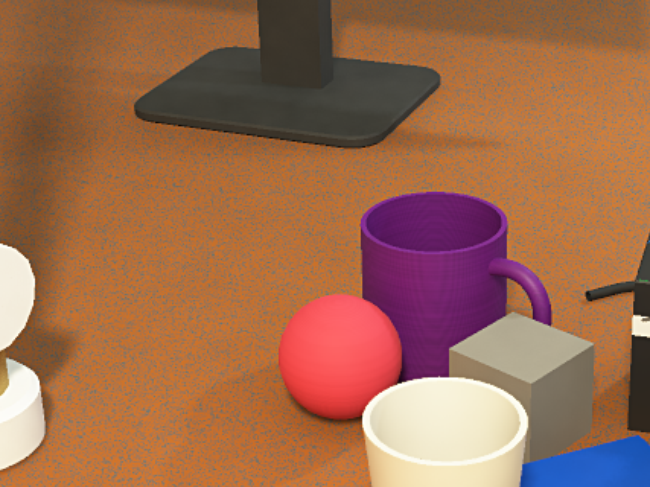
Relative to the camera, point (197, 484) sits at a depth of 0.80m.
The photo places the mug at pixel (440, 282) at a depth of 0.85m.
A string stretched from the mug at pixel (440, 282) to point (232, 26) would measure 0.69m.
